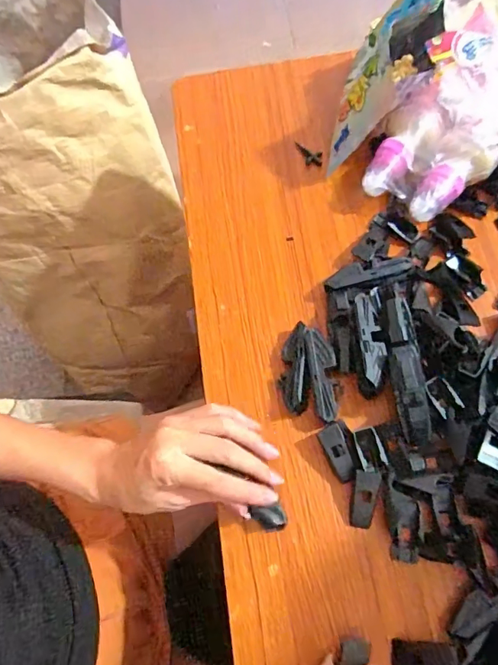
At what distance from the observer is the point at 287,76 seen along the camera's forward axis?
0.488 meters

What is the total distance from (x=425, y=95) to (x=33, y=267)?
0.625 m

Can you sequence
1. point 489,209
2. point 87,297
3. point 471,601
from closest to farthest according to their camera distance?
point 471,601 < point 489,209 < point 87,297

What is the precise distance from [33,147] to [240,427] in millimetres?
473

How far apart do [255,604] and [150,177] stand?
0.573 m

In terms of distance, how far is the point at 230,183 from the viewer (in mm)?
453

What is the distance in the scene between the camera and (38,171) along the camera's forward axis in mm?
629

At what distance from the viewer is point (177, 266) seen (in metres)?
0.809

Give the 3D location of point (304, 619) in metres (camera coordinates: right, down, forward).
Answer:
(0.037, 0.192, 0.305)

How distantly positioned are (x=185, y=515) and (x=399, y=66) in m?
0.504

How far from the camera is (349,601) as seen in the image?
30.6cm

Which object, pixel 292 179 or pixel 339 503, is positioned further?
pixel 292 179

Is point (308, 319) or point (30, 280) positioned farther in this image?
point (30, 280)

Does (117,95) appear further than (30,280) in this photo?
No

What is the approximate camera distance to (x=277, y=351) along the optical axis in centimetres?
38.0

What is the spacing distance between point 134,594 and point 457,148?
19.14 inches

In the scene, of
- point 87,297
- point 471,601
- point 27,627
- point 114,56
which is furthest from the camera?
point 87,297

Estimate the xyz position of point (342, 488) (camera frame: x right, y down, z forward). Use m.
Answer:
(0.068, 0.112, 0.332)

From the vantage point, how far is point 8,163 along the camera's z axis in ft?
2.034

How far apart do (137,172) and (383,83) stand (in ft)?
1.306

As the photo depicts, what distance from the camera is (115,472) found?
1.087 feet

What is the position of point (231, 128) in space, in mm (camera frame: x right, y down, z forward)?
(-17, -203, 480)

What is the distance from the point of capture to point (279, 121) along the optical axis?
0.470 m
